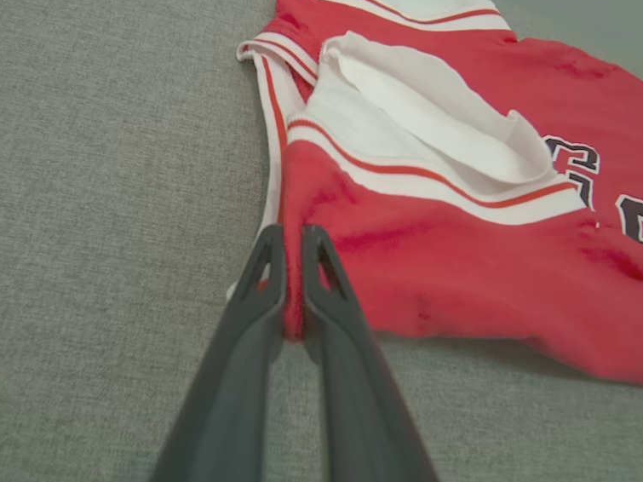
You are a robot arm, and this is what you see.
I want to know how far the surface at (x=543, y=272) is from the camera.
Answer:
0.186 metres
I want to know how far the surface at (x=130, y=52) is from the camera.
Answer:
0.182 metres
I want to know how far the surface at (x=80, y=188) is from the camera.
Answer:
0.150 metres
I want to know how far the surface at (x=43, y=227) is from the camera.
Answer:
0.141 metres
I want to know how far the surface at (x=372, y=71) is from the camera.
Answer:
0.198 metres
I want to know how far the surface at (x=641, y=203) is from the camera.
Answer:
0.256 metres
